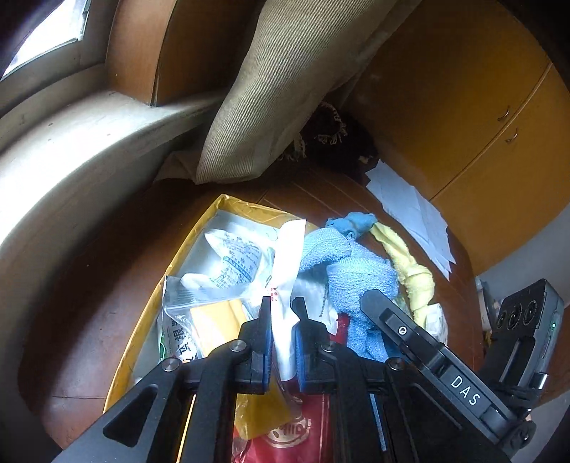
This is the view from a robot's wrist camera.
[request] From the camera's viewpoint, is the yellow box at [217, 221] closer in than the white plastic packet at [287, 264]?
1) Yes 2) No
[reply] 2) No
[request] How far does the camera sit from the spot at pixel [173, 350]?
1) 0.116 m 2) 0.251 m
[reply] 1) 0.116 m
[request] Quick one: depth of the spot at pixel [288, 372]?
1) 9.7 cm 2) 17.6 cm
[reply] 1) 9.7 cm
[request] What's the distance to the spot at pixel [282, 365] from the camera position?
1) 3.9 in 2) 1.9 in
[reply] 1) 3.9 in
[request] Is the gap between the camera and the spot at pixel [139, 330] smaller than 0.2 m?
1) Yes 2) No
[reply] 1) Yes
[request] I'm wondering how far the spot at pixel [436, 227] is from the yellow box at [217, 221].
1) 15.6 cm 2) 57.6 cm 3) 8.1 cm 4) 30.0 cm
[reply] 2) 57.6 cm
